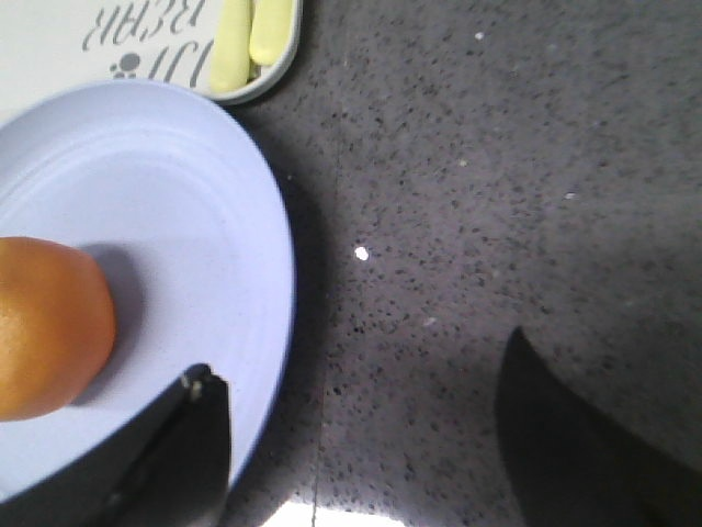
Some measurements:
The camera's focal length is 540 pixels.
<question>Can you see whether the spot at pixel x=418, y=68 or the spot at pixel x=310, y=483 is farther from the camera? Reply in plain English.</question>
<answer>The spot at pixel x=418, y=68 is the more distant one.</answer>
<question>Can you see whether the spot at pixel x=687, y=189 or the spot at pixel x=144, y=76 is farther from the camera? Reply in plain English.</question>
<answer>The spot at pixel x=144, y=76 is the more distant one.</answer>
<question>Can you see whether the spot at pixel x=402, y=23 or the spot at pixel x=631, y=143 is farther from the camera? Reply in plain English.</question>
<answer>The spot at pixel x=402, y=23 is the more distant one.</answer>
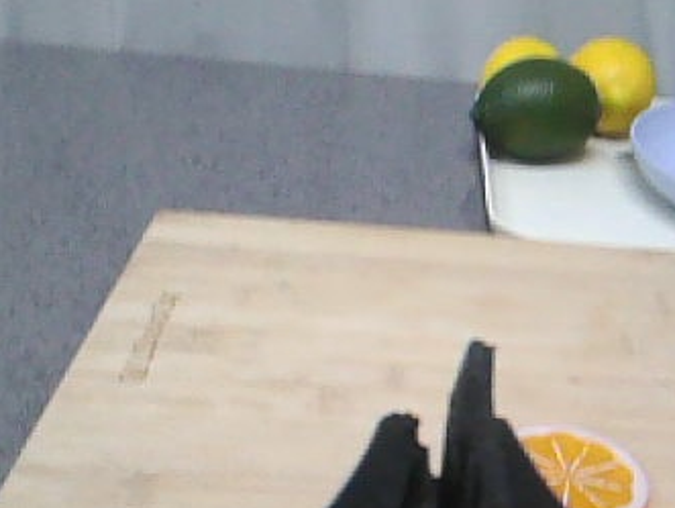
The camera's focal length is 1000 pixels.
<question>Can you see whether the spot at pixel x=547, y=141 or the spot at pixel x=209, y=407 is farther from the camera? Reply in plain English.</question>
<answer>The spot at pixel x=547, y=141 is the more distant one.</answer>
<question>Can you see whether the spot at pixel x=586, y=478 or the spot at pixel x=594, y=166 is farther from the camera? Reply in plain English.</question>
<answer>The spot at pixel x=594, y=166 is the more distant one.</answer>
<question>Can you see whether the spot at pixel x=584, y=404 or the spot at pixel x=557, y=205 is farther from the camera? Reply in plain English.</question>
<answer>The spot at pixel x=557, y=205 is the more distant one.</answer>
